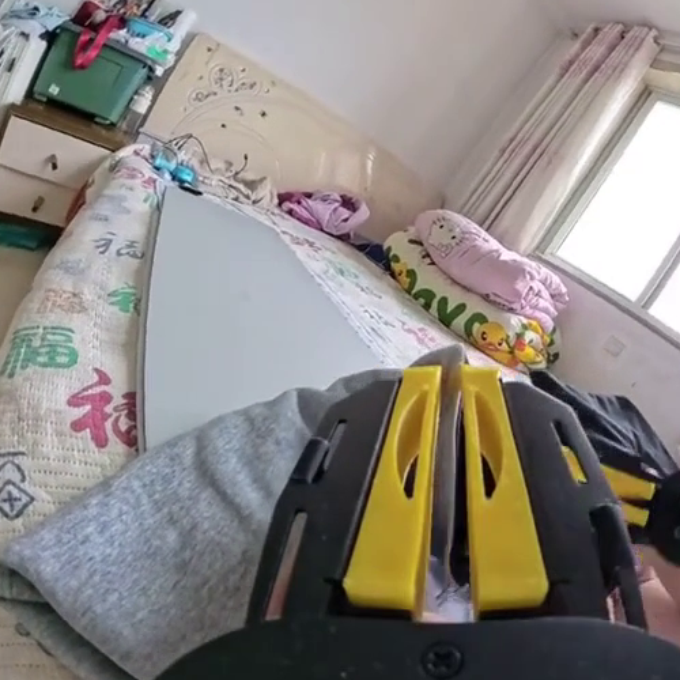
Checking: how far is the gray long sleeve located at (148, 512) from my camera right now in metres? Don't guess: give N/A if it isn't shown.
Depth: 0.25 m.
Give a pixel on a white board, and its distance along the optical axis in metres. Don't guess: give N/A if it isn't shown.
(216, 321), 0.59 m
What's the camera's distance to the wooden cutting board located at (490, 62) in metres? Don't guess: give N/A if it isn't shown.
N/A
